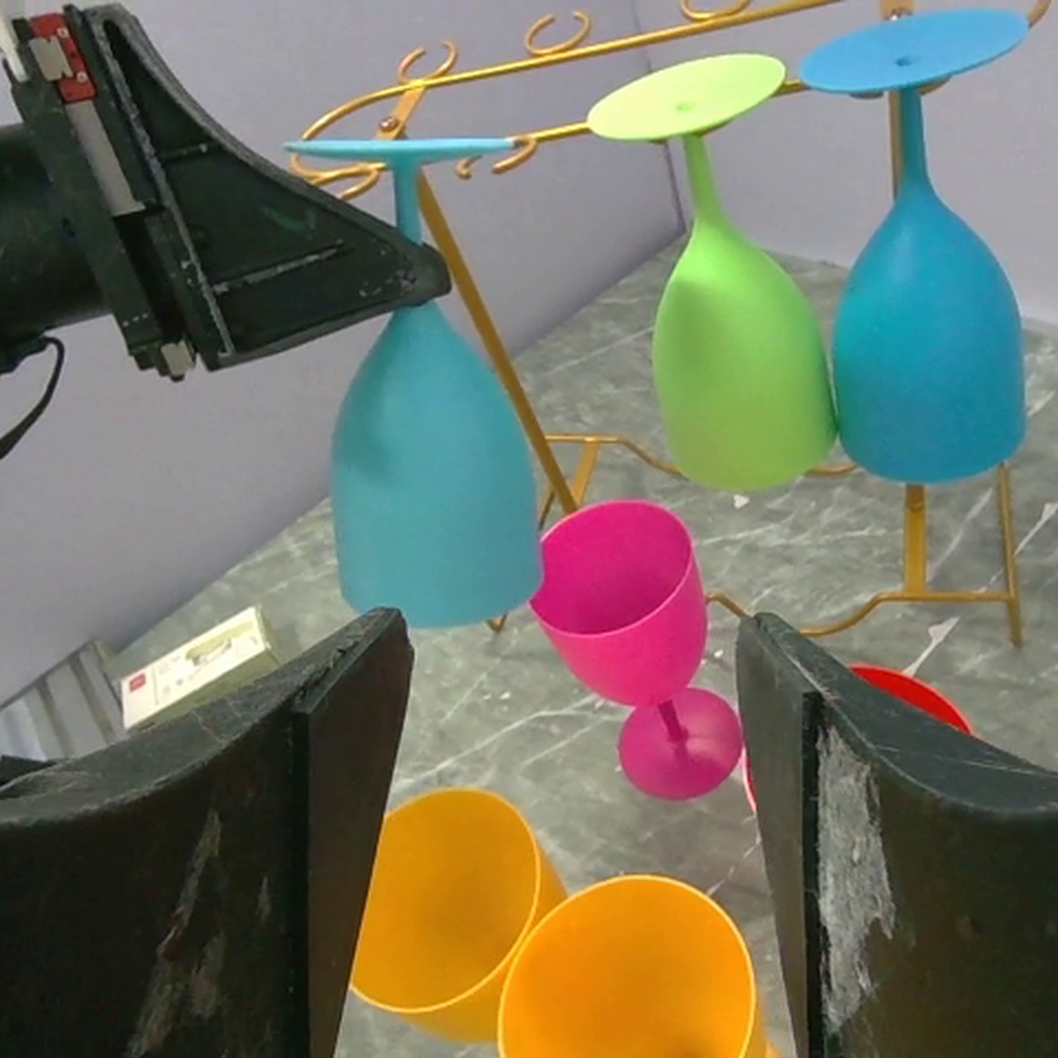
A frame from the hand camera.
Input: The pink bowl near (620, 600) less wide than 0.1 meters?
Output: Yes.
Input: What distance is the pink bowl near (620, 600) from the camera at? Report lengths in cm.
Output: 46.5 centimeters.
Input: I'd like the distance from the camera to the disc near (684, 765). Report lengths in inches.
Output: 19.7 inches.
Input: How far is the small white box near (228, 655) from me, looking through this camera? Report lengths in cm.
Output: 62.4 centimeters.
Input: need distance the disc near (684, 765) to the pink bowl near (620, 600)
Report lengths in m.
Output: 0.112 meters.
